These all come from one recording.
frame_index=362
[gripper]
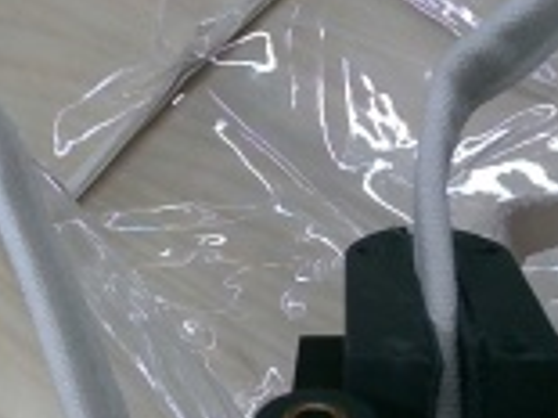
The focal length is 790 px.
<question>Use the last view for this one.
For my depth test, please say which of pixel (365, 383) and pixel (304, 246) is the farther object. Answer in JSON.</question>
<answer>{"result": "pixel (304, 246)"}</answer>
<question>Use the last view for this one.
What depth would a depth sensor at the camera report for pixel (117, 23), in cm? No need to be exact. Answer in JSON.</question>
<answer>{"result_cm": 37}</answer>
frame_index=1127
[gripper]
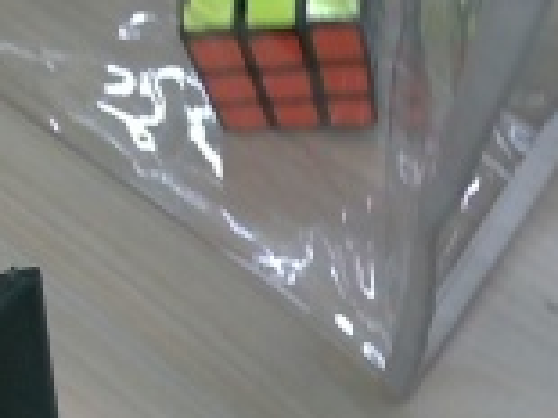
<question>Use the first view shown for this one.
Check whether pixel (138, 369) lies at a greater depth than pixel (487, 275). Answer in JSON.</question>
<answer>{"result": true}</answer>
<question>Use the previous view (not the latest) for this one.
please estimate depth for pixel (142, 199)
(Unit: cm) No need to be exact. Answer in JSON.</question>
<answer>{"result_cm": 33}</answer>
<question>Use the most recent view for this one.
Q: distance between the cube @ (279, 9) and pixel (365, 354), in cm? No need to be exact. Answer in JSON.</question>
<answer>{"result_cm": 11}</answer>
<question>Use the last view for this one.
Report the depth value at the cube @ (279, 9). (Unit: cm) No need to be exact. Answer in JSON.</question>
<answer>{"result_cm": 25}</answer>
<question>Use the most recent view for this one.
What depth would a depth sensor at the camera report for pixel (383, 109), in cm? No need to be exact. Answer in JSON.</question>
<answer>{"result_cm": 28}</answer>
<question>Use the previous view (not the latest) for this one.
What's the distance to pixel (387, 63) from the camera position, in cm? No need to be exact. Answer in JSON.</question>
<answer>{"result_cm": 33}</answer>
